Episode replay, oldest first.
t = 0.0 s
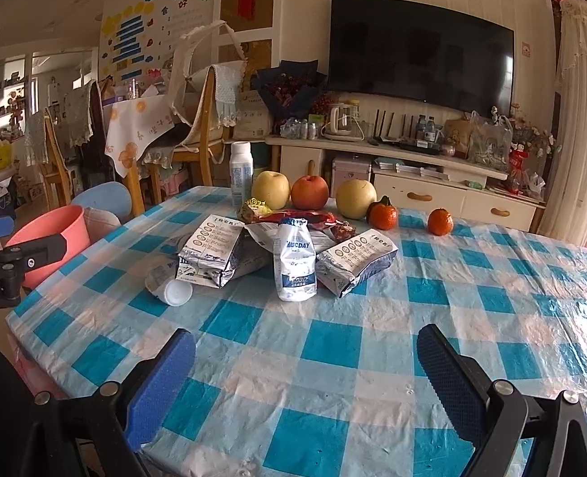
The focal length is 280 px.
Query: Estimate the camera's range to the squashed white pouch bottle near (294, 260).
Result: 30.2 centimetres
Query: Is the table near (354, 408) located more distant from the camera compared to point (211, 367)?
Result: no
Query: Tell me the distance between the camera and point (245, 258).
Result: 35.5 centimetres
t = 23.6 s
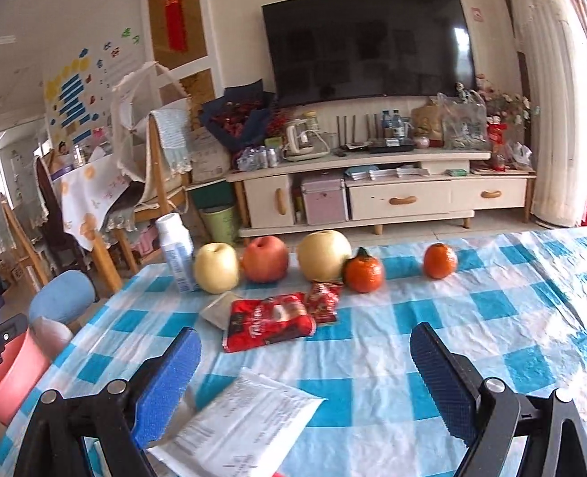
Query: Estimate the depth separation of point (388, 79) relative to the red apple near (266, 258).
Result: 91.6 centimetres
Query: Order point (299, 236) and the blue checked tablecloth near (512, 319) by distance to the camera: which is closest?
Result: the blue checked tablecloth near (512, 319)
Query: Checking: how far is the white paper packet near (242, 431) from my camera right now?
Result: 18.0 centimetres
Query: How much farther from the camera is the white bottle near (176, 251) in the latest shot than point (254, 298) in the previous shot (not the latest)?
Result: 9.9 centimetres
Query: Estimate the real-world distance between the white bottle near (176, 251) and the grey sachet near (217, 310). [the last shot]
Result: 12.3 centimetres
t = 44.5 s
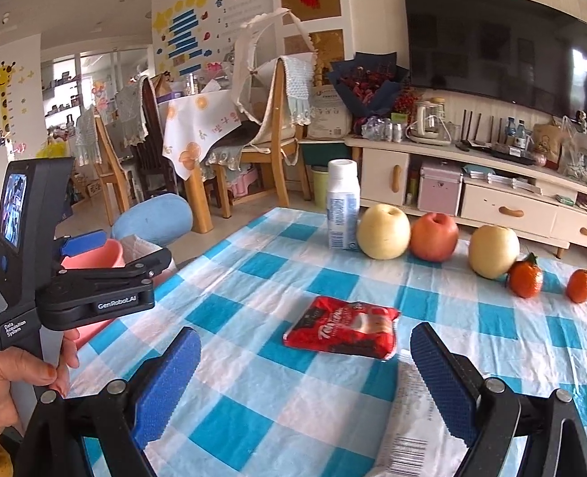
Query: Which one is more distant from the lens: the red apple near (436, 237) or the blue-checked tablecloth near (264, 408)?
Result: the red apple
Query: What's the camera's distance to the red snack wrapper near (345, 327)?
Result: 26.1 centimetres
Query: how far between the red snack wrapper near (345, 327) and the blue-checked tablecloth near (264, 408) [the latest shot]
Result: 11.2 centimetres
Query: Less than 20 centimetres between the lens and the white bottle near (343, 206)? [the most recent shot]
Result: no
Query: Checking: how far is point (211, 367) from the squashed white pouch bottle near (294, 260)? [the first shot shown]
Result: 14.3 centimetres
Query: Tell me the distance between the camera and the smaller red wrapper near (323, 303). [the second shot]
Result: 33.7 centimetres
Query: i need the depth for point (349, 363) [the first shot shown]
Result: 23.7 centimetres
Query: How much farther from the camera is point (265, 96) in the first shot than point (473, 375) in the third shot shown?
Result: 143.3 centimetres
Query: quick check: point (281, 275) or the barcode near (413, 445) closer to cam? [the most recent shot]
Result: the barcode near (413, 445)
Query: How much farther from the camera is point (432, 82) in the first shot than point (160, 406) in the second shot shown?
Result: 128.4 centimetres
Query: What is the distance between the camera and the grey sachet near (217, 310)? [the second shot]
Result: 37.7 centimetres
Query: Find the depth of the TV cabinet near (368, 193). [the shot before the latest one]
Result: 136.1 centimetres
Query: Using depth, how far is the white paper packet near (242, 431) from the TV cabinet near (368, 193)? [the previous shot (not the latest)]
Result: 131.3 centimetres
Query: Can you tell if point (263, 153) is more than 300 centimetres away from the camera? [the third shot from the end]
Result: no
